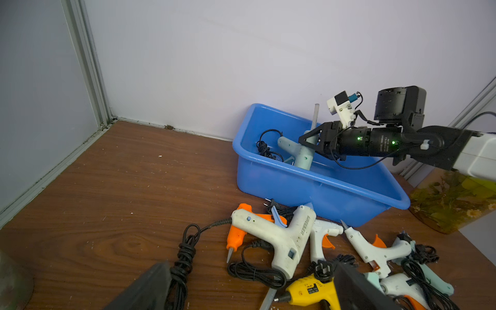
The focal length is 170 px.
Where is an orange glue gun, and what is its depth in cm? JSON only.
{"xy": [236, 234], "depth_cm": 31.9}
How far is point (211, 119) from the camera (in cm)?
59.7
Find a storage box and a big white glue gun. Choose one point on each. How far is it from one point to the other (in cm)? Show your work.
Storage box: pixel (348, 195), depth: about 37.2 cm
Big white glue gun: pixel (288, 239), depth: about 31.2 cm
Offset in the image plane: about 15.7 cm
Depth offset = 37.2 - 31.2 = 6.0 cm
Distance = sqrt(offset in the image plane^2 + depth offset^2) = sqrt(15.7^2 + 6.0^2) = 16.8 cm
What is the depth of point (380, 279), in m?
0.342
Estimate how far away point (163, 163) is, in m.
0.437
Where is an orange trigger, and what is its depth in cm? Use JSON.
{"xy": [326, 243], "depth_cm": 37.1}
